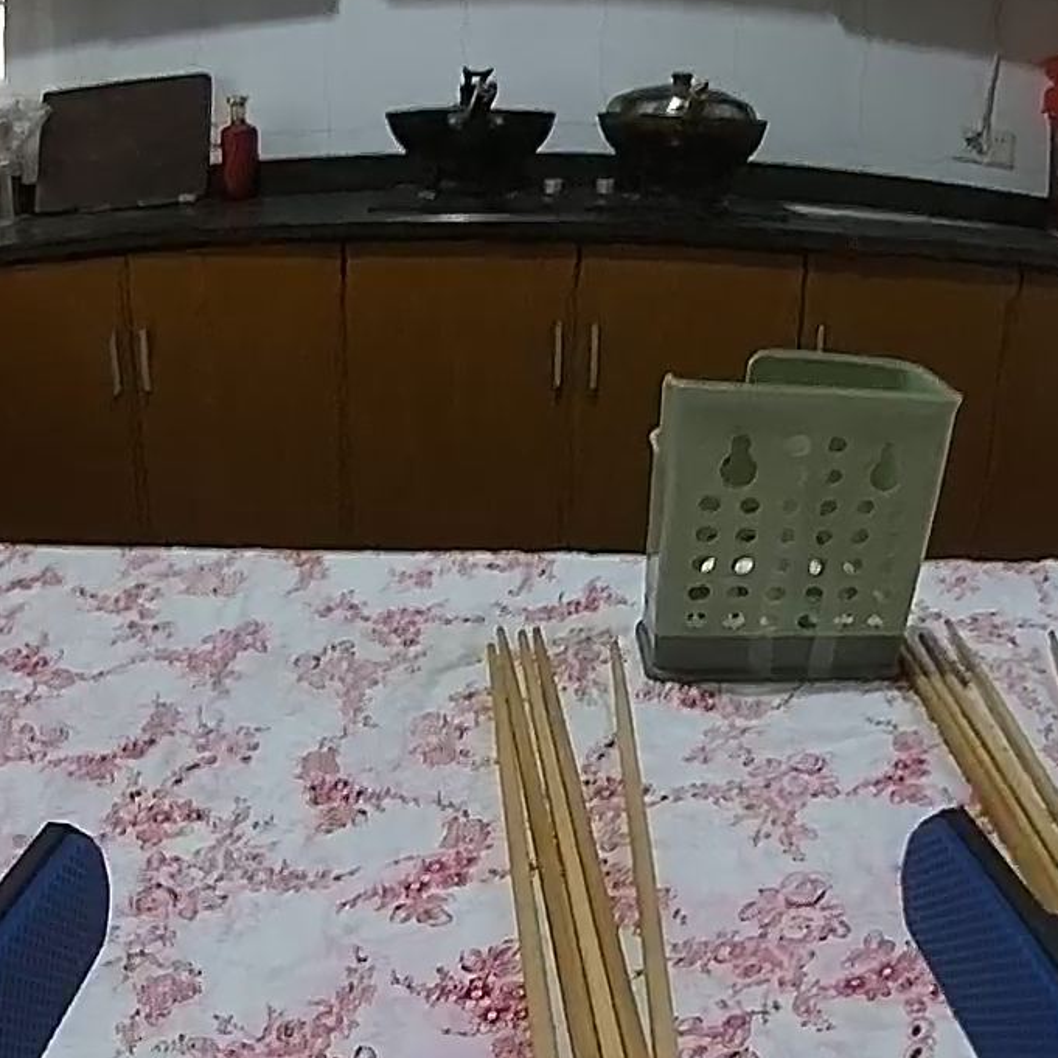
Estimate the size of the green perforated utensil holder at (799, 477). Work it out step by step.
Physical span ~ 15.8 cm
Edge pixels: (791, 679), (810, 353)
Span in pixels = sqrt((810 - 791)**2 + (679 - 353)**2) = 327 px
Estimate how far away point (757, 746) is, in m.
0.400
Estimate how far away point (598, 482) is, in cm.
166.4
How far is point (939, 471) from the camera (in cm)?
40.6
